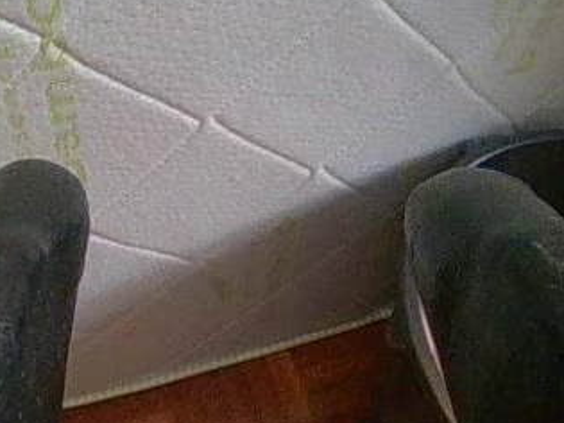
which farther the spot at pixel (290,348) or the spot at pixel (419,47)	the spot at pixel (290,348)
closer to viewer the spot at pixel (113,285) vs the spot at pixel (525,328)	the spot at pixel (525,328)
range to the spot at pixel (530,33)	41.3 centimeters
